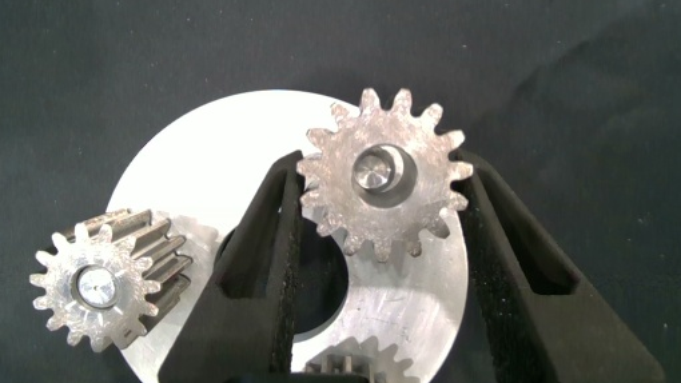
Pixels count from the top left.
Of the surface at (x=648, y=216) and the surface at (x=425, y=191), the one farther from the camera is the surface at (x=648, y=216).
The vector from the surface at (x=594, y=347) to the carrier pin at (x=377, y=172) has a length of 6 cm.
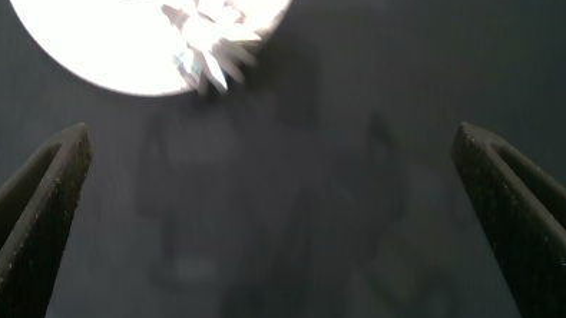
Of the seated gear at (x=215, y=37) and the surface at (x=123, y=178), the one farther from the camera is the surface at (x=123, y=178).
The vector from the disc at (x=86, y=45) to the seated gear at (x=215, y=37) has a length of 6 cm.
